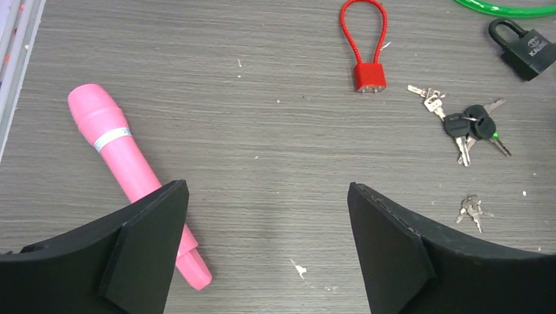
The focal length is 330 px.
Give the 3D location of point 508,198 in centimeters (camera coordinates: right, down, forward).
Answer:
(26.6, 4.8, 38.0)

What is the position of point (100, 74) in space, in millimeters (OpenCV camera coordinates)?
(-207, -96, 372)

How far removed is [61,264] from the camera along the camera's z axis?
2.42 inches

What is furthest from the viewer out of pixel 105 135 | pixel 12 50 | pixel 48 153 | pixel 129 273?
pixel 12 50

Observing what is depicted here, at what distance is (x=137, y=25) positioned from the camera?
39.3cm

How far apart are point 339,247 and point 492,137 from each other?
9.00 inches

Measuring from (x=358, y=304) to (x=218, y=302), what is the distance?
142mm

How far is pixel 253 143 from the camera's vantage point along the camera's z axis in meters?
0.368

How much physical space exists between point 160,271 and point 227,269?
22.9 cm

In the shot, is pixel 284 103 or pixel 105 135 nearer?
pixel 105 135

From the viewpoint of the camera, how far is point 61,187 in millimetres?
337

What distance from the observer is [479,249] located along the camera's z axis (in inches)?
2.85

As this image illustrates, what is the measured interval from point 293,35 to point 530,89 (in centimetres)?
31.4

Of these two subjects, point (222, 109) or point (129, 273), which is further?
point (222, 109)

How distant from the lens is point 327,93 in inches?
15.45

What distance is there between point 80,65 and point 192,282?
0.279m

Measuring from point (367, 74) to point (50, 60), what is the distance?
371 millimetres

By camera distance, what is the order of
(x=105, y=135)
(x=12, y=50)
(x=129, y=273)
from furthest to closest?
(x=12, y=50)
(x=105, y=135)
(x=129, y=273)

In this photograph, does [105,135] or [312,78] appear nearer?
[105,135]

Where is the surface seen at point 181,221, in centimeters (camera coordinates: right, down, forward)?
(-4.2, 2.8, 14.2)

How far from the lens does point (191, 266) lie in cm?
30.6

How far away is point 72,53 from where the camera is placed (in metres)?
0.376

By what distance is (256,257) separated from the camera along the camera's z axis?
1.108ft
